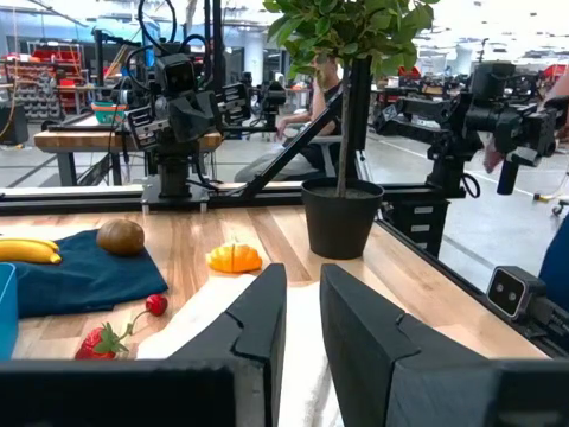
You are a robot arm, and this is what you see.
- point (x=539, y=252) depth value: 107 in
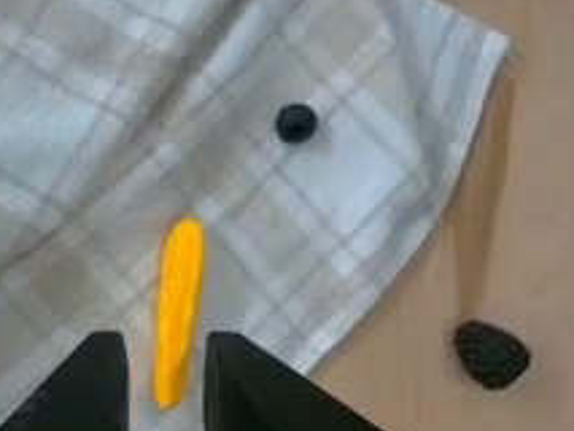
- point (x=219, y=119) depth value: 13 in
